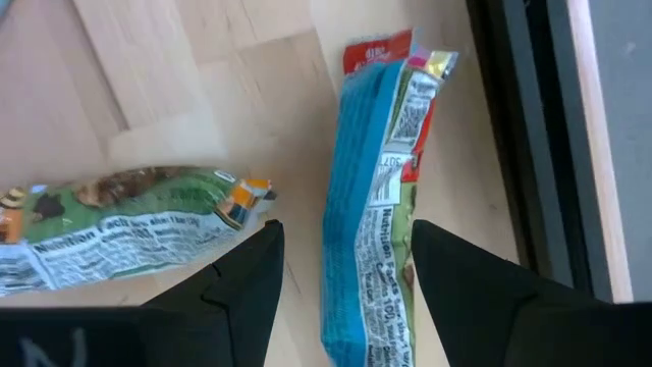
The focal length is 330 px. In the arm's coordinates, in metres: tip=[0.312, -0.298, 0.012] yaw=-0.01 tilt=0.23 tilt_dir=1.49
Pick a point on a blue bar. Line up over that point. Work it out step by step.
Blue bar: pixel (368, 213)
Where the gripper would land: (356, 238)
Error right in the image ≈ 0.003 m
Error up in the image ≈ 0.010 m
Image right, in the arm's axes = (cos(yaw), sin(yaw)) = (cos(-0.01), sin(-0.01)) = (1.000, -0.010)
Image up, in the arm's axes = (-sin(yaw), cos(yaw)) = (0.010, 1.000)
Move = error right · image right + error up · image up = 0.003 · (1.000, -0.010) + 0.010 · (0.010, 1.000) = (0.003, 0.010) m
New position = tip + move = (0.312, -0.298) + (0.003, 0.010) = (0.315, -0.288) m
Distance to move = √(0.003² + 0.010²) = 0.010 m
Lined up already (within 0.02 m)? 0.010 < 0.02, so yes
